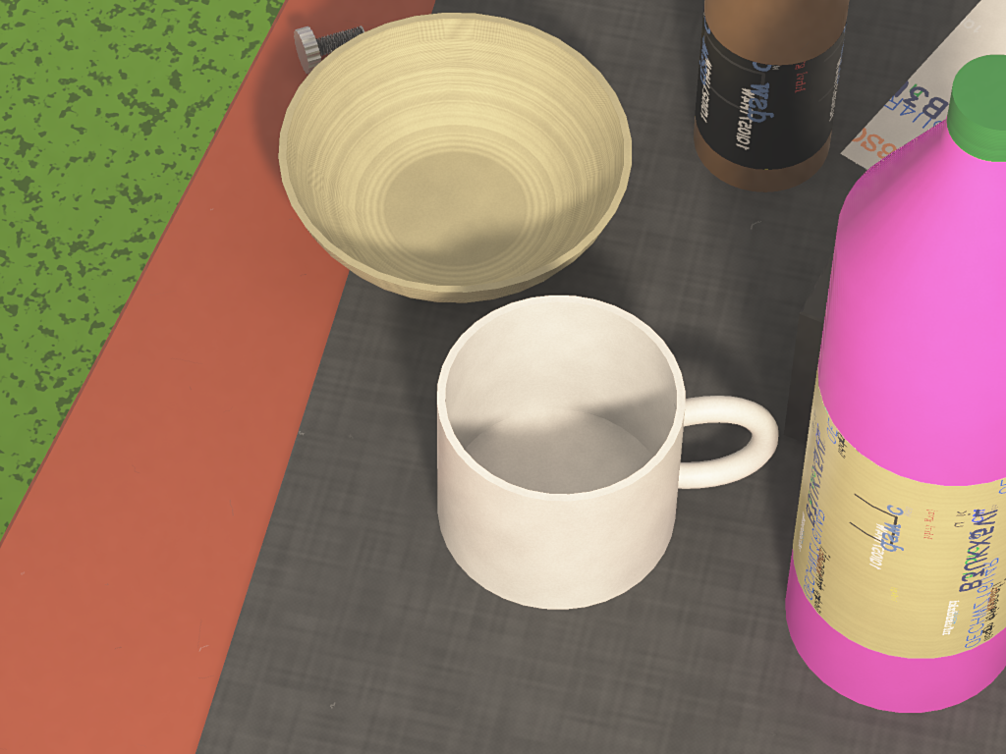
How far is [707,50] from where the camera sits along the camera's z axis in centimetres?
148.7

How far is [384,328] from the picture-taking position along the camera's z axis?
1494mm

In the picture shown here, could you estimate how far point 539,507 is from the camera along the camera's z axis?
1.365 metres

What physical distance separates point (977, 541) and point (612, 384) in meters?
0.194

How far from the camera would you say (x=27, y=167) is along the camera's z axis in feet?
8.938

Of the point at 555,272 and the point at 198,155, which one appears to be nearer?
the point at 555,272

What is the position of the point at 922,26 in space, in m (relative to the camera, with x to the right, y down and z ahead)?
(0.175, -0.147, 1.584)

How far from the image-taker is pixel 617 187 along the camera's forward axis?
1484 mm

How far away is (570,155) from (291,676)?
0.840 feet

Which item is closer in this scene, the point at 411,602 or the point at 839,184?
the point at 411,602

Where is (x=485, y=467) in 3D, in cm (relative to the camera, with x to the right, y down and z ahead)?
(-0.7, 3.5, 145.3)

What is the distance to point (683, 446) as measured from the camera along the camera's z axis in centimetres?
146.5

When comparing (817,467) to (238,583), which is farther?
(238,583)

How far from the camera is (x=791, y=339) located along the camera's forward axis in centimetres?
149.3

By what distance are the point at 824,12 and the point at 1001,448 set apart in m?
0.262

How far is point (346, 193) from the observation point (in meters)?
1.520

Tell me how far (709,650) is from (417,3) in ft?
1.092
